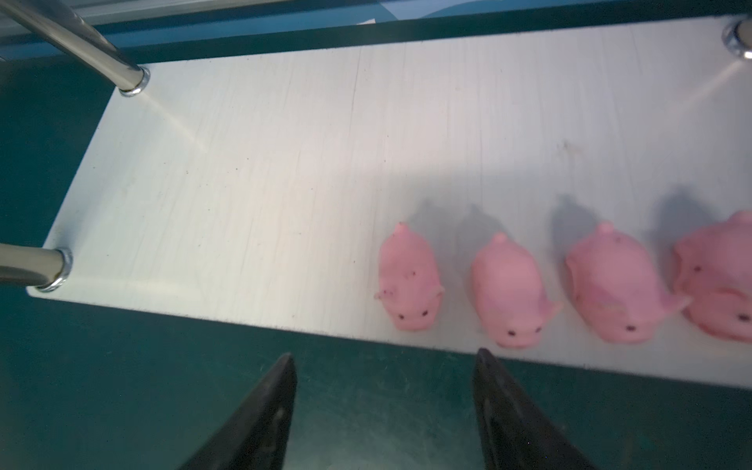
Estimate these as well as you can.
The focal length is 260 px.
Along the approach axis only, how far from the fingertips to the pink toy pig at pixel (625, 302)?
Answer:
About 2.0 cm.
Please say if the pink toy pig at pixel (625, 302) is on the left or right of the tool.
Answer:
Right, judging by the image.
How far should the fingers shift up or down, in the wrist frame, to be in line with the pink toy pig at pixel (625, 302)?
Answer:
Looks like 0.8 cm up.
